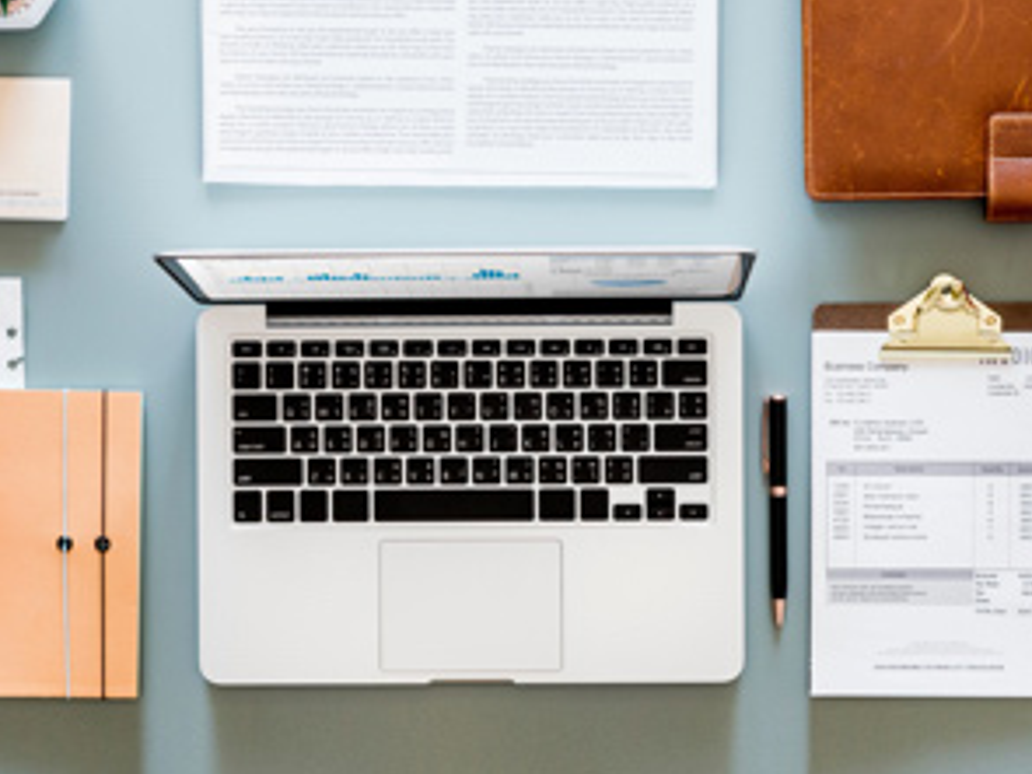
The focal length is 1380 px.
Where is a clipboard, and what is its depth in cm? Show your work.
Location: (911, 516)
Opposite edges: (942, 695), (946, 274)
Size in the image = √((946 − 942)² + (695 − 274)²) = 421 px
Actual size ≈ 24.7 cm
Distance from the camera = focal length × actual size / size in the image = 1380 × 24.7 / 421 = 81.0 cm
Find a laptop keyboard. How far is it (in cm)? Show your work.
Location: (470, 429)
Opposite edges: (232, 429), (708, 429)
Size in the image = 708 − 232 = 476 px
Actual size ≈ 27.5 cm
Distance from the camera = focal length × actual size / size in the image = 1380 × 27.5 / 476 = 79.7 cm
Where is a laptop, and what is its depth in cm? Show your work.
Location: (467, 467)
Opposite edges: (201, 474), (739, 460)
Size in the image = √((739 − 201)² + (474 − 460)²) = 538 px
Actual size ≈ 31.2 cm
Distance from the camera = focal length × actual size / size in the image = 1380 × 31.2 / 538 = 80.0 cm
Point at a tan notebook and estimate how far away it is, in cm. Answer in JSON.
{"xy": [1019, 33], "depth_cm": 78.6}
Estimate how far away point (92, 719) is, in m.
0.82
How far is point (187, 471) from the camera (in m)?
0.82
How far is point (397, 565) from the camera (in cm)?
79.7
